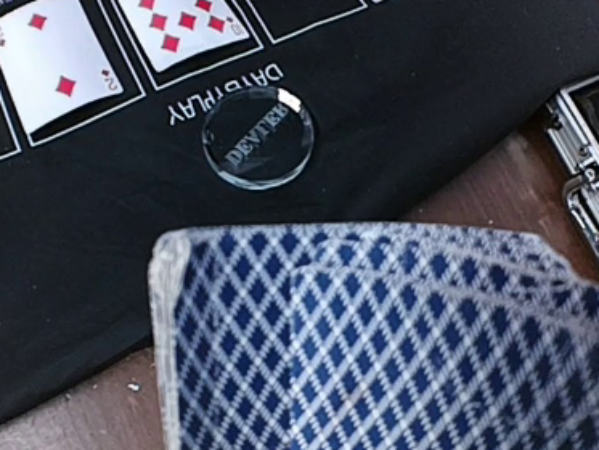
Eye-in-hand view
**From where this photo was taken, how far away is the spot at (x=280, y=113)?
1) 296 millimeters
2) 424 millimeters
3) 207 millimeters**
1)

**What's the straight distance from the spot at (x=74, y=222) over to the spot at (x=386, y=354)?
1) 125 millimeters
2) 236 millimeters
3) 66 millimeters**
2)

**Estimate how far from the lens the spot at (x=175, y=265) is.
1) 63 millimeters
2) 11 millimeters
3) 36 millimeters
4) 20 millimeters**
1)

**From this vantage point, how far off is the spot at (x=321, y=392)?
1) 65 millimeters
2) 33 millimeters**
1)

**Under 200 millimeters from the camera, the spot at (x=500, y=113)?
1) Yes
2) No**
2)

